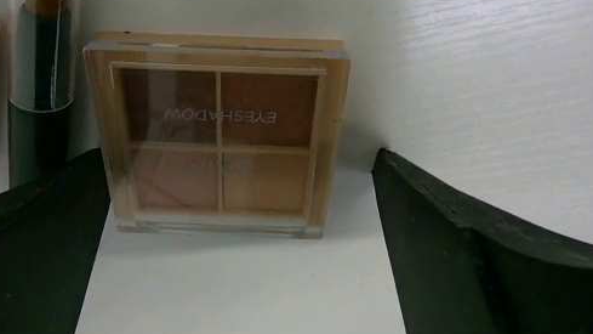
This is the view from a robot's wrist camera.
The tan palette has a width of 6.8 centimetres.
